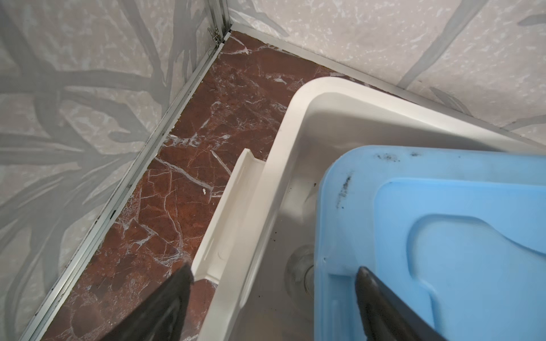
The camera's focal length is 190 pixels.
Query: How far does the hand need to go straight ahead to be even with the blue lid? Roughly is fine. Don't use digits.
Result: one inch
Query: Looking at the image, is the blue lid situated on the gripper's left or right?
Result: right
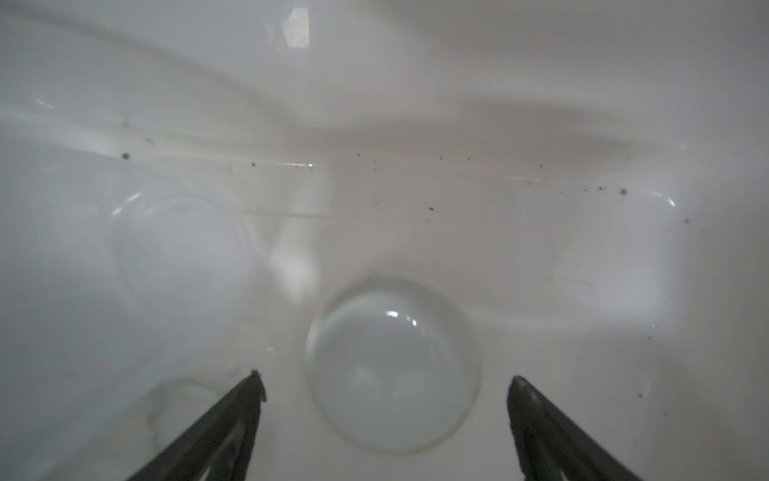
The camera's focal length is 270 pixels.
Query: How far does the hand need to go straight ahead to be even with the white domed dish located at (393,359)? Roughly is fine. Don't use digits.
Result: one inch
Query: Looking at the image, is the white plastic tub located at (551,233) situated on the gripper's left or right?
Result: right
